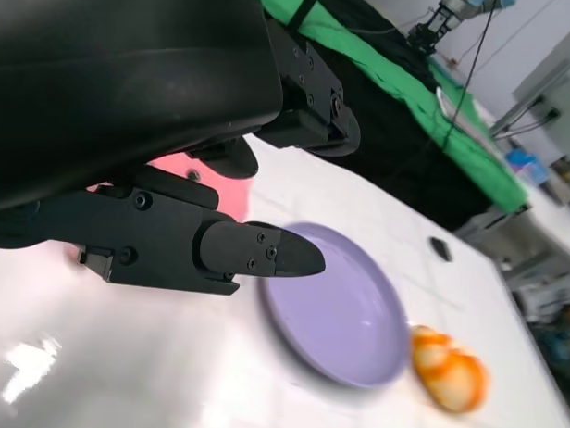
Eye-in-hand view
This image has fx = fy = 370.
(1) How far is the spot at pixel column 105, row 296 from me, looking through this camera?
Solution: Around 287 millimeters.
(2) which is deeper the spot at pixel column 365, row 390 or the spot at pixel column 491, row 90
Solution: The spot at pixel column 491, row 90.
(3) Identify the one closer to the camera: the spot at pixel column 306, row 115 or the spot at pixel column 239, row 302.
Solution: The spot at pixel column 306, row 115.
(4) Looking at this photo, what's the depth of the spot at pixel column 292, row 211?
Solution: Around 511 millimeters.
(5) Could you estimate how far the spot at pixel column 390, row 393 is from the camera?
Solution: Around 396 millimeters.
